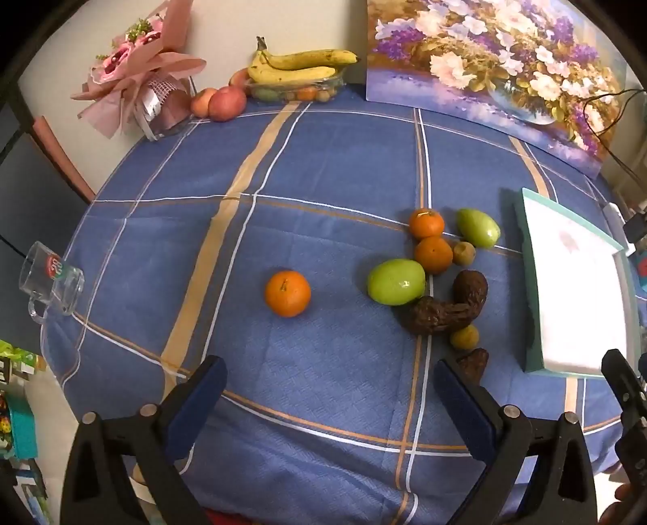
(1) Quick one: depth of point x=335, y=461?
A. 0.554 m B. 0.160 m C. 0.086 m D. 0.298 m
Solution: B.
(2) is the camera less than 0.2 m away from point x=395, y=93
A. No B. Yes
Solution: A.
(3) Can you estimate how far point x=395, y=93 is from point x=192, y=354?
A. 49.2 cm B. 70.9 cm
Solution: A.
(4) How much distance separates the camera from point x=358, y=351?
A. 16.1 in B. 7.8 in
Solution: B.
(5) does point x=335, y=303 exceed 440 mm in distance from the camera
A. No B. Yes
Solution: A.
